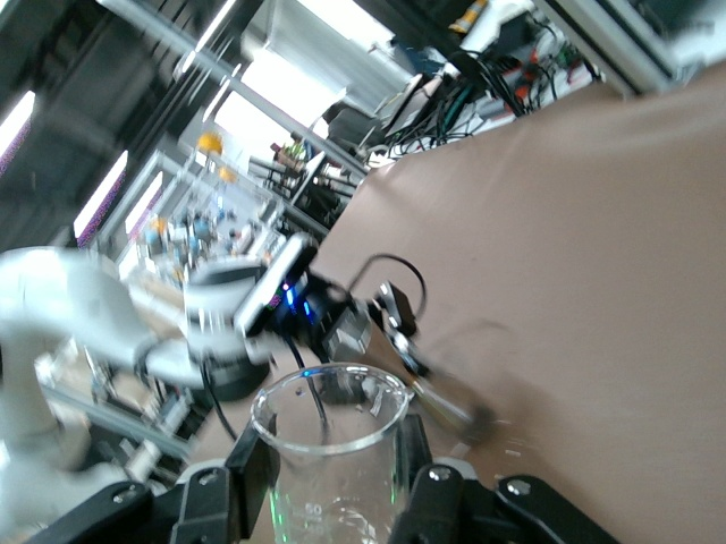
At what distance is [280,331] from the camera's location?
1.367 feet

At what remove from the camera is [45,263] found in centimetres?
57.6

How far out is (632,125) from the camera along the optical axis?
1.491ft

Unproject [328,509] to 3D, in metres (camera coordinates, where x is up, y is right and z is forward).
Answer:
(-0.072, -0.011, 0.132)

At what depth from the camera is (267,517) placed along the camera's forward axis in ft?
2.227

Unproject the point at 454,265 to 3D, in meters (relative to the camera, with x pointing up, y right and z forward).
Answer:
(0.012, 0.127, 0.630)

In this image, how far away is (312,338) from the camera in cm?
40.2

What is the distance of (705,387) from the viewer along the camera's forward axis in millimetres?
266

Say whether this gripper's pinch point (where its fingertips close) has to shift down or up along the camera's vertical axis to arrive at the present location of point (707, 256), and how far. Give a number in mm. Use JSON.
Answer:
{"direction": "up", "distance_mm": 72}

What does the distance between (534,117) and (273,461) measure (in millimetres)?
683

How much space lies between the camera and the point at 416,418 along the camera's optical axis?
0.498ft

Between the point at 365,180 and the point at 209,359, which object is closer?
the point at 209,359

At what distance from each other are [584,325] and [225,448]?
1.016 m

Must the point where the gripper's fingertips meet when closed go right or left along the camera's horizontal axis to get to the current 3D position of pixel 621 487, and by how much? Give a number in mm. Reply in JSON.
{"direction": "right", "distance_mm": 172}

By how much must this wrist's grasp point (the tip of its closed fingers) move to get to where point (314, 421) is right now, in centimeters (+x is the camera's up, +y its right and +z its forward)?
(0.4, -0.8, 0.2)

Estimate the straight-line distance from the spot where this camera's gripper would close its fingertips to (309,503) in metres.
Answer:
0.034

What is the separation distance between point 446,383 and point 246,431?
0.375 m

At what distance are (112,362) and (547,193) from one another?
0.593 metres

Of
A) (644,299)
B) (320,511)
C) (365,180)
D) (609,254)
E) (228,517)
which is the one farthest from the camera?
(365,180)

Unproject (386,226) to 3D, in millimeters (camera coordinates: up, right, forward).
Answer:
(112, 47, 1026)

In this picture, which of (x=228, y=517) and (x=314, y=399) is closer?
(x=228, y=517)

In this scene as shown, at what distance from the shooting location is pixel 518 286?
0.477m

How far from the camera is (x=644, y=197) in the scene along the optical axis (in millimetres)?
391

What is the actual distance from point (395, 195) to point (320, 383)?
0.972 metres

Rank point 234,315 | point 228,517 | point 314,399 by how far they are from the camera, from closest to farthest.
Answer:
1. point 228,517
2. point 314,399
3. point 234,315

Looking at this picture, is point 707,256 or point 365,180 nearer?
point 707,256

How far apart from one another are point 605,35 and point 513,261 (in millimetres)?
242
